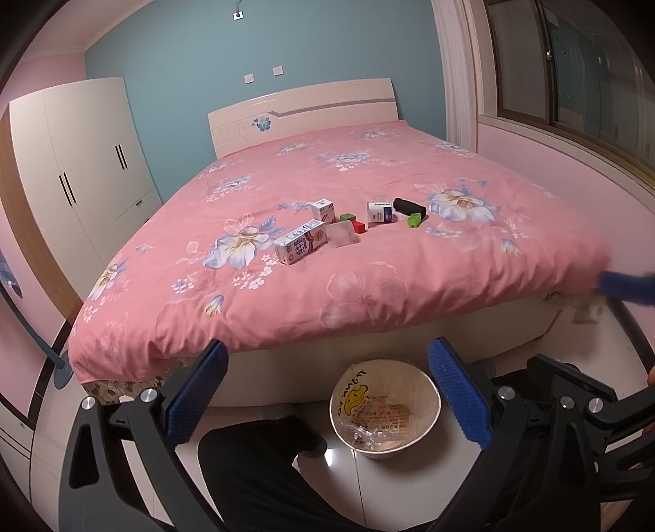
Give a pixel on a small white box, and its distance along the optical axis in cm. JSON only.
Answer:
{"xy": [324, 210], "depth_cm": 61.4}

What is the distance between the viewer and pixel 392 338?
0.57 metres

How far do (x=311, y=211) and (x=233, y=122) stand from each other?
1953 millimetres

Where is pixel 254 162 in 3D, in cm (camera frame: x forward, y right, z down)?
(152.5, -51.1, -74.1)

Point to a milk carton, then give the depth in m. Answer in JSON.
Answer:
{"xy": [301, 242], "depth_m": 0.512}

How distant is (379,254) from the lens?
0.46 metres

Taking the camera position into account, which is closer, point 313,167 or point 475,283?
point 475,283

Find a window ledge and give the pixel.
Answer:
(573, 147)

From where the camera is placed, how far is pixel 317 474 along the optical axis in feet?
1.93

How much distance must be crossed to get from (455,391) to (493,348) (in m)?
0.84

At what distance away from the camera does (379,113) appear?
2.02 meters

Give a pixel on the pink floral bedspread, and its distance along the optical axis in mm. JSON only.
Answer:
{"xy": [369, 287], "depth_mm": 417}

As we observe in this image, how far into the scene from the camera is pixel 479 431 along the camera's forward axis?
0.196 ft

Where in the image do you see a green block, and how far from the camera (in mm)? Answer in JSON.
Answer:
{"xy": [414, 220], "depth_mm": 544}

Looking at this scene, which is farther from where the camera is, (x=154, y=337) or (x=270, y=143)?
(x=270, y=143)

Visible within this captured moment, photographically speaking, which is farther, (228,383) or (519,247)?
(228,383)

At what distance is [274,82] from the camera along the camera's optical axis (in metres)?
1.80

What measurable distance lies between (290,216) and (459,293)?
0.49 metres

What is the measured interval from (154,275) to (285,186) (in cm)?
59.6

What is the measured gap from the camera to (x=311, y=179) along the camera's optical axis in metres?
0.96

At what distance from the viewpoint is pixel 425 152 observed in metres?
1.09

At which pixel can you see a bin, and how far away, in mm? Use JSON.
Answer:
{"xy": [426, 393], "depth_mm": 530}

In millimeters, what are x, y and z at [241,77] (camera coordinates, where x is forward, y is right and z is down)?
(1714, -828, -1822)
